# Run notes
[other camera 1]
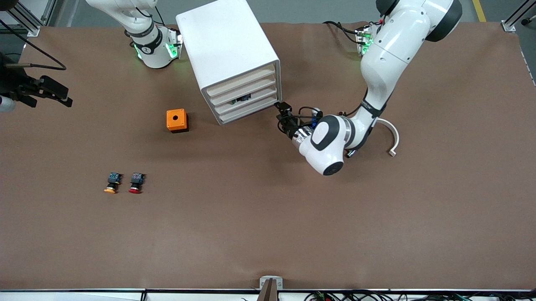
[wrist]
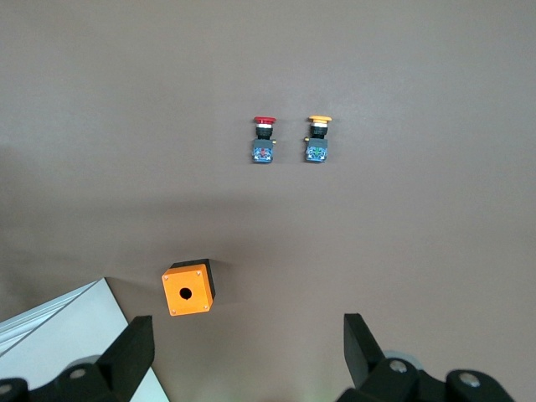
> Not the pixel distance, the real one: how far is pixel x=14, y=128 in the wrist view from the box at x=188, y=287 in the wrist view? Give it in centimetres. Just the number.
42.9
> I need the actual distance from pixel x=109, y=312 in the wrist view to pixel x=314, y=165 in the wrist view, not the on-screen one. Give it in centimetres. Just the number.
46.4
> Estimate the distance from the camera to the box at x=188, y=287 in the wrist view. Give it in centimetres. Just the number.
55.8
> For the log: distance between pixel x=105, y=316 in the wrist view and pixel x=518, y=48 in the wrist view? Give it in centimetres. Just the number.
84.9
